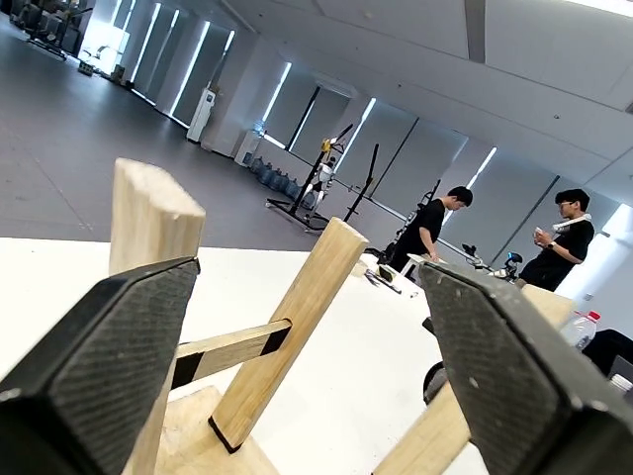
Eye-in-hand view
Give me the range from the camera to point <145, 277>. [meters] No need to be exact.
Somewhere near 0.07m.
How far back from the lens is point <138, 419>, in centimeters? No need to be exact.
Around 7cm.
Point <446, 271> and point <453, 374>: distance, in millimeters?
They're about 27mm apart.
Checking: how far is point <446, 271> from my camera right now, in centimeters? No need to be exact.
That's 8cm.
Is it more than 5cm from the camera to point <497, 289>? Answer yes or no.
Yes
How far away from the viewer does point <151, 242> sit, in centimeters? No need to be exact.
That's 10cm.
